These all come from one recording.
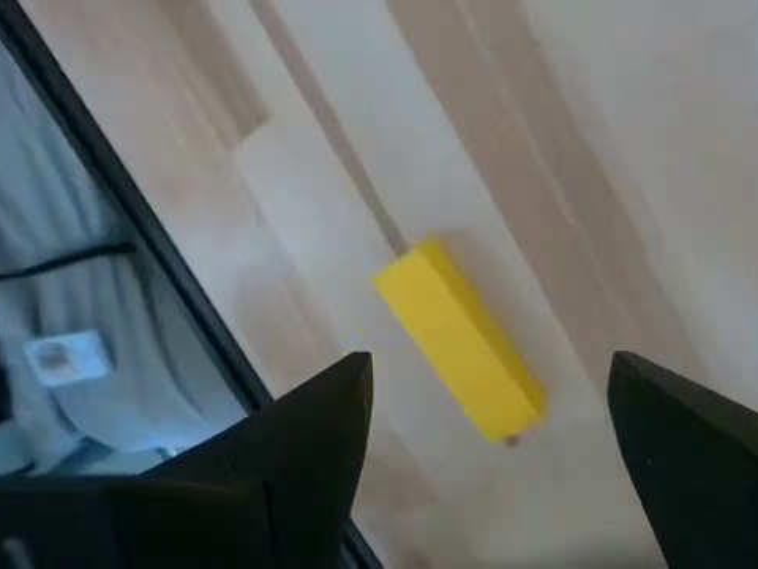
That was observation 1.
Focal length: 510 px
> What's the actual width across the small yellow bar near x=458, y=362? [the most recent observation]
around 1.1 in
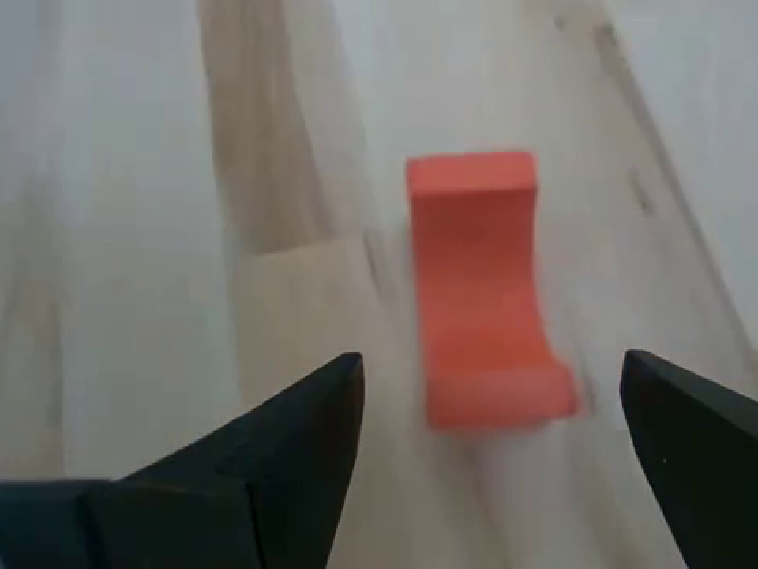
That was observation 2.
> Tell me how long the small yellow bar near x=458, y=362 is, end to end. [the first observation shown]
around 2.9 in
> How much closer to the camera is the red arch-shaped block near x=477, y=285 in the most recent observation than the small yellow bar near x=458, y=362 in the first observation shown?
2.3 in
